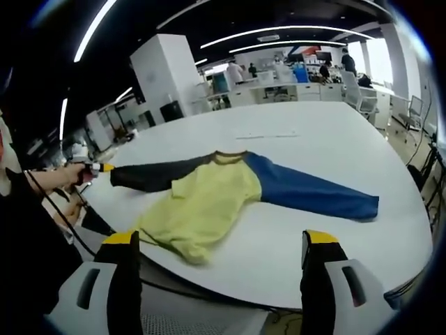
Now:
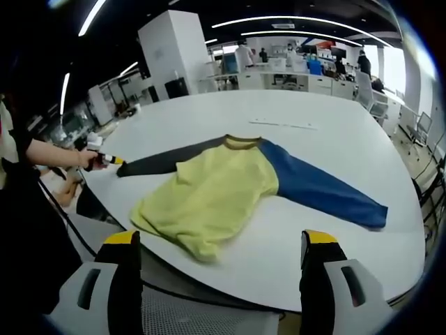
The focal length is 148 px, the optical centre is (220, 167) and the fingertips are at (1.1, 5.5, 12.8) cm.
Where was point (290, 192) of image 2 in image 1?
[273, 197]
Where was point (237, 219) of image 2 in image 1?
[223, 224]
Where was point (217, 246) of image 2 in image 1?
[205, 249]
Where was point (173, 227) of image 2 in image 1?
[168, 235]
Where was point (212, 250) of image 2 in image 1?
[201, 252]
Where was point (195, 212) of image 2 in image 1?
[186, 221]
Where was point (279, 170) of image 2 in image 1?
[262, 179]
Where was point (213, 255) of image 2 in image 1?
[201, 256]
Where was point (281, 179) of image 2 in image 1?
[264, 186]
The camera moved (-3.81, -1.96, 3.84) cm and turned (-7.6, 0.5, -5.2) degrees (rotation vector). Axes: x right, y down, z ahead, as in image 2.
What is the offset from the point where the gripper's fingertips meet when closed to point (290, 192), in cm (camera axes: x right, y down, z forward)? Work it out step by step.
In image 1: (273, 197)
Lens distortion: too large to triangulate
Estimated depth ≈ 29.8 cm
Right of the camera ≈ 15.5 cm
Down from the camera ≈ 5.4 cm
Offset = (right, down, depth) - fingertips = (15.5, 5.4, 29.8) - (1.1, 5.5, 12.8) = (14.4, -0.1, 17.0) cm
Between the fingers? no
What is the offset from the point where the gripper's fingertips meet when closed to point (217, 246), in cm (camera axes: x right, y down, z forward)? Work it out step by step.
In image 1: (205, 249)
Lens distortion: too large to triangulate
Estimated depth ≈ 23.9 cm
Right of the camera ≈ -0.6 cm
Down from the camera ≈ 14.2 cm
Offset = (right, down, depth) - fingertips = (-0.6, 14.2, 23.9) - (1.1, 5.5, 12.8) = (-1.7, 8.7, 11.1) cm
Between the fingers? no
